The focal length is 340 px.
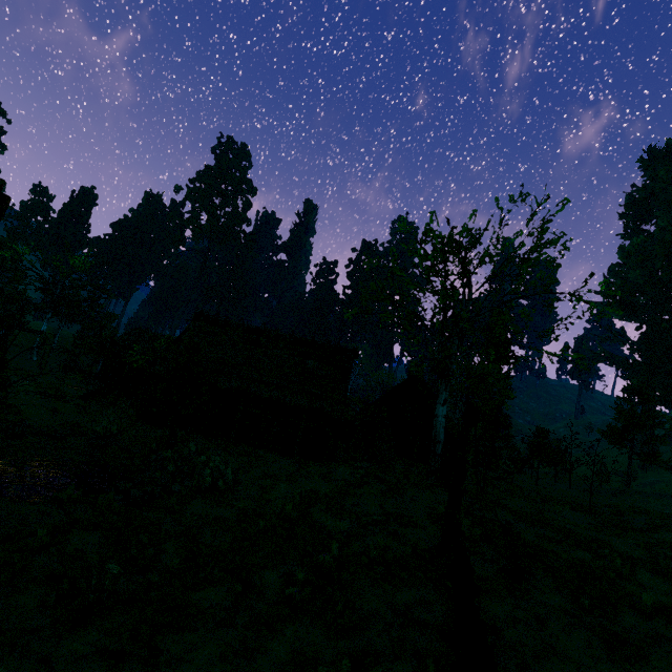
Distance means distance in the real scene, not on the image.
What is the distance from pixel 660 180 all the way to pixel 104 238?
342ft

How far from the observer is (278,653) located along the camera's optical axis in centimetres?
532

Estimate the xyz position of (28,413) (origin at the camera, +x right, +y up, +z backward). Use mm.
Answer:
(-16225, -4077, -17750)

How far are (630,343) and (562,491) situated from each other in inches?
1929

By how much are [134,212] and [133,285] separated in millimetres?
16560

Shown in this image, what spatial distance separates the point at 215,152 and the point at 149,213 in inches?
822

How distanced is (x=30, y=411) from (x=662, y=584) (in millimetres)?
27294

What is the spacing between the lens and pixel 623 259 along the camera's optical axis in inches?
2717

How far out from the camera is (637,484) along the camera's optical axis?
161ft

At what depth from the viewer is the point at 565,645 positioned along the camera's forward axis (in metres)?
5.80

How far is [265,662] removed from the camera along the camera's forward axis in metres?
5.16

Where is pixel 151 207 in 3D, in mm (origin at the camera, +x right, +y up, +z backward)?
(-42915, 29955, -78250)

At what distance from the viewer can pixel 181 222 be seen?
2790 inches

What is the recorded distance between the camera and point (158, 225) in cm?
7694

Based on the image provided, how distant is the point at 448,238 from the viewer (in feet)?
59.0

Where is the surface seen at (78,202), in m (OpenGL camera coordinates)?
(-53.46, 27.77, -69.69)

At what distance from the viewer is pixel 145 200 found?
255ft
